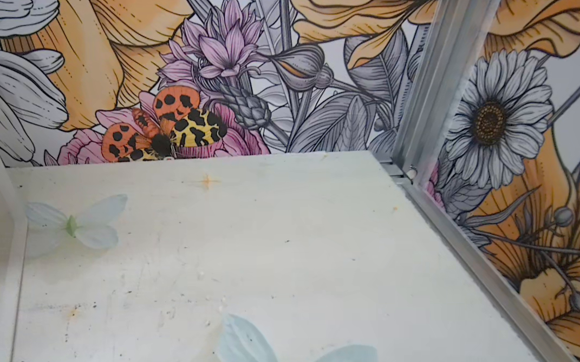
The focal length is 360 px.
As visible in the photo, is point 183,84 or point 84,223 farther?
point 183,84

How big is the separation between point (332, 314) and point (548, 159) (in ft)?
0.752

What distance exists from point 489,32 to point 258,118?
0.237m

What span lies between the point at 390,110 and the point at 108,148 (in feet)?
1.138

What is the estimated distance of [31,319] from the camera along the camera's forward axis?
219 millimetres

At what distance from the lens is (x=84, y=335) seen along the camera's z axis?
215 millimetres

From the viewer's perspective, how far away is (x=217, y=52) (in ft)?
1.349

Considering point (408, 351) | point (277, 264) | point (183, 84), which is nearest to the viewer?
point (408, 351)

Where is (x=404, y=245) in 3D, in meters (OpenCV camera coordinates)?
(0.096, 0.056, 0.341)

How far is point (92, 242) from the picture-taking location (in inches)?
11.52

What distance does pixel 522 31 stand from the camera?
1.300ft

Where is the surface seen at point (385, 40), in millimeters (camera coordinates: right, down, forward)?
(96, -136, 457)

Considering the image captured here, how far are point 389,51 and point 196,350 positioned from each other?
37.3 cm

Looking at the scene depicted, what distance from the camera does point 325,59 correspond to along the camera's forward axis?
44.8 centimetres

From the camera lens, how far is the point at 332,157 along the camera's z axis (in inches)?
18.04

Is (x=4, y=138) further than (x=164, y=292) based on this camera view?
Yes

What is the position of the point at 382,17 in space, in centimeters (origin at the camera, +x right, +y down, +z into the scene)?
(8.8, -15.4, 44.4)

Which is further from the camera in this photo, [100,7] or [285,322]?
[100,7]

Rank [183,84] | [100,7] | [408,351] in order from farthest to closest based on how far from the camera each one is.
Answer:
[183,84], [100,7], [408,351]

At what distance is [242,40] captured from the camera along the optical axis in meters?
0.413

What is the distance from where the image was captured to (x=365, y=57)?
1.508ft

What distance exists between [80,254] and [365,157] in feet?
1.093

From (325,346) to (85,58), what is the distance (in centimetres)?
35.6
